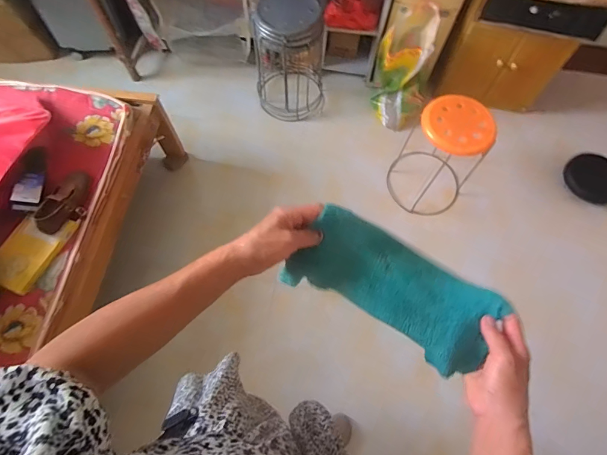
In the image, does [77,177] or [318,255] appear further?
[77,177]

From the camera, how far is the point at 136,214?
1292 millimetres

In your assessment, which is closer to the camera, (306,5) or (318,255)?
(318,255)

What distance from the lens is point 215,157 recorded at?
1.710 m

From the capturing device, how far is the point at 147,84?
187.9 cm

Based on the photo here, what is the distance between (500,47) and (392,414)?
1.606m

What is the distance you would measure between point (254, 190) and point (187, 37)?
2.747 feet

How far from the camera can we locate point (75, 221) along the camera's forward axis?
106.7cm

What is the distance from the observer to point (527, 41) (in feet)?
4.830

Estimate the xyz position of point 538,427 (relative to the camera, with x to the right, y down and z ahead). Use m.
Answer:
(1.042, 0.889, 1.562)

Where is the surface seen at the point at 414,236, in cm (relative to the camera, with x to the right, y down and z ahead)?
(52.2, 4.1, 166.0)

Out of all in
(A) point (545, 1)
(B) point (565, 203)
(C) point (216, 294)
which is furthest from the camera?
(B) point (565, 203)

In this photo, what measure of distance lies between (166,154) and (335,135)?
31.96 inches

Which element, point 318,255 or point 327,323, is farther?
point 327,323

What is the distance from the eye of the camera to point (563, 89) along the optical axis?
1.748 m

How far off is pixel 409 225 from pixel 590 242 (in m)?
0.882

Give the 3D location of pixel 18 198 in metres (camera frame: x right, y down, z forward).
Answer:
(-0.815, -0.084, 1.008)

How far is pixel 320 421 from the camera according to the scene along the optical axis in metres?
0.899

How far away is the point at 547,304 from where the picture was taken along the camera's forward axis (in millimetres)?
1677

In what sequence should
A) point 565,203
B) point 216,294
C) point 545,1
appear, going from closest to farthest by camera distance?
point 216,294, point 545,1, point 565,203

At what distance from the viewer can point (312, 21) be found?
1446 mm

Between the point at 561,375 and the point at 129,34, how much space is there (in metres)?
2.598

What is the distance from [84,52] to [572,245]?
2705 mm
